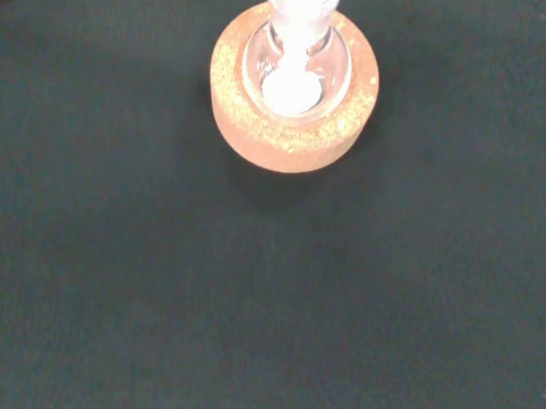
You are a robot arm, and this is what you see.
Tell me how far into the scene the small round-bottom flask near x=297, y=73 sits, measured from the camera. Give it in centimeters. 26.9 centimeters
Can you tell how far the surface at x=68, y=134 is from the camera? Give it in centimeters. 29.6 centimeters
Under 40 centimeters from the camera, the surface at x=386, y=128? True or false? true
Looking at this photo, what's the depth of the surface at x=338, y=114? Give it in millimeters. 278 millimeters
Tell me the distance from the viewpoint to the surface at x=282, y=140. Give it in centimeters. 27.2 centimeters
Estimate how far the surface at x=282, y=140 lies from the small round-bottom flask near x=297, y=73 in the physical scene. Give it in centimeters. 3.0 centimeters
